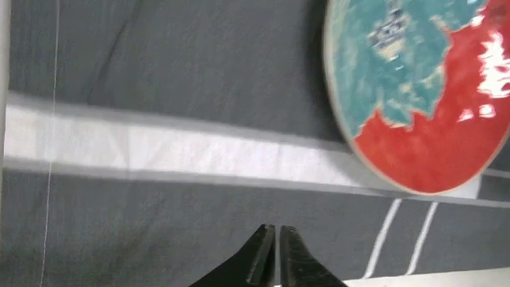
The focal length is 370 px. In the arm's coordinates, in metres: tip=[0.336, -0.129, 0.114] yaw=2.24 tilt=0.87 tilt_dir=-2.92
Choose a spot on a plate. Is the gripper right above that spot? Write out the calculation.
Plate: at (428, 65)
Spot straight below the gripper: (212, 201)
Error right in the picture ≈ 0.176 m
Error up in the picture ≈ 0.099 m
Picture right, in the arm's axes = (cos(yaw), sin(yaw)) = (cos(2.24), sin(2.24)) = (-0.620, 0.784)
Picture up, in the arm's axes = (-sin(yaw), cos(yaw)) = (-0.784, -0.620)
Move = error right · picture right + error up · picture up = 0.176 · (-0.620, 0.784) + 0.099 · (-0.784, -0.620) = (-0.187, 0.077) m
Goal = tip + move = (0.336, -0.129) + (-0.187, 0.077) = (0.149, -0.052) m
Length of the move = √((-0.187)² + 0.077²) = 0.202 m
Lined up (within 0.02 m)? 0.202 ≥ 0.02, so no
